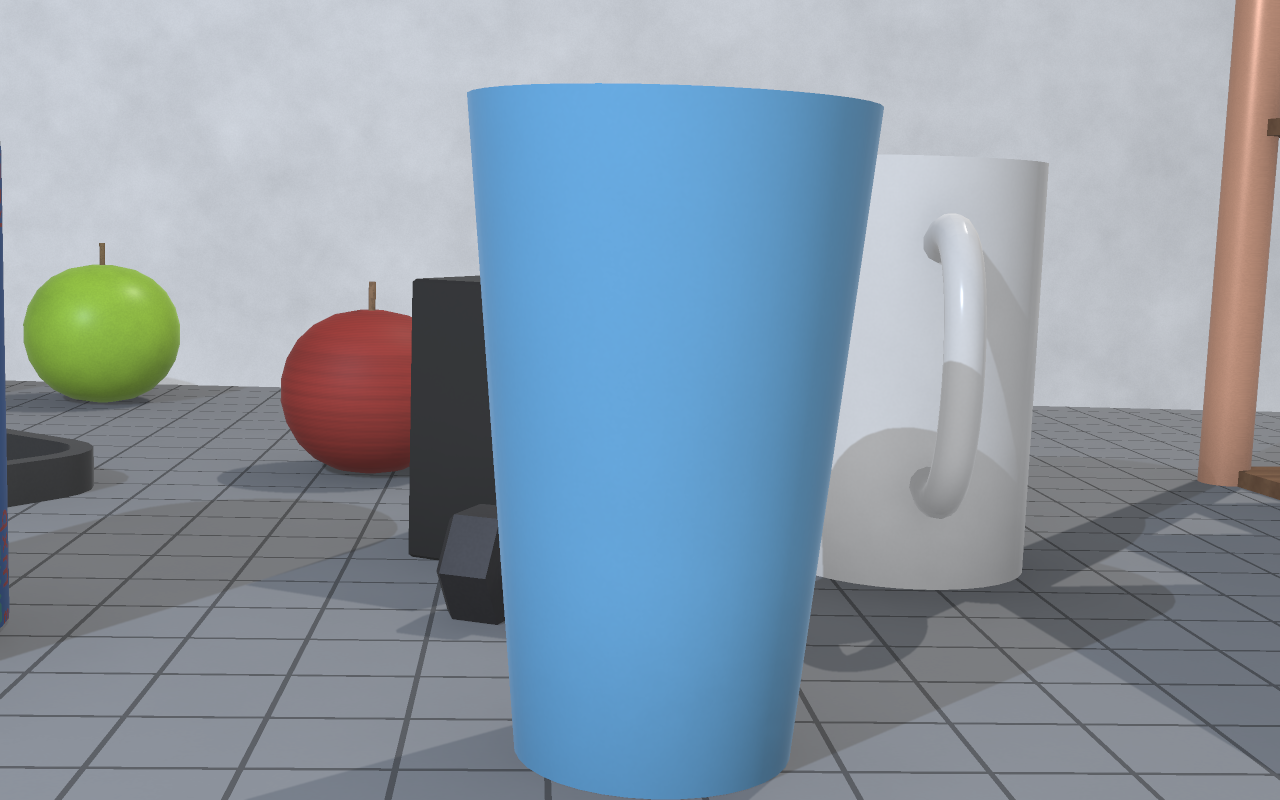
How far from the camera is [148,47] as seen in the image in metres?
0.952

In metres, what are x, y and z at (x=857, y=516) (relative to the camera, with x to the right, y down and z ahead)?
(0.057, 0.031, 0.399)

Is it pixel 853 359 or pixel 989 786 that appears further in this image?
pixel 853 359

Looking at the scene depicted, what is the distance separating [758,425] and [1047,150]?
2.693 feet

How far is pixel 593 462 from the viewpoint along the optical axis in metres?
0.239

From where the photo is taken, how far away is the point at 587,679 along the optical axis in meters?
0.247

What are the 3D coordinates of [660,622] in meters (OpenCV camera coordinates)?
(0.003, 0.036, 0.242)

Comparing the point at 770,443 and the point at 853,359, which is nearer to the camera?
the point at 770,443

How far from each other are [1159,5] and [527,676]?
878mm

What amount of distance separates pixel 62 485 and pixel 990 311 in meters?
0.291

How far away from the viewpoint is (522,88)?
23.4 cm

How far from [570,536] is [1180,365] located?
34.30 inches

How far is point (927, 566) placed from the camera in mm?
396

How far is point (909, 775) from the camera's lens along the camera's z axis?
0.864 ft

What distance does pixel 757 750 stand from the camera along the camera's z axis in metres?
0.254

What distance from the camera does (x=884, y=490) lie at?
1.297ft

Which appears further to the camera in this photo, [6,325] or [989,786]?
[6,325]

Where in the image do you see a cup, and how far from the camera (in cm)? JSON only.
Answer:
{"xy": [664, 412], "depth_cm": 23.5}
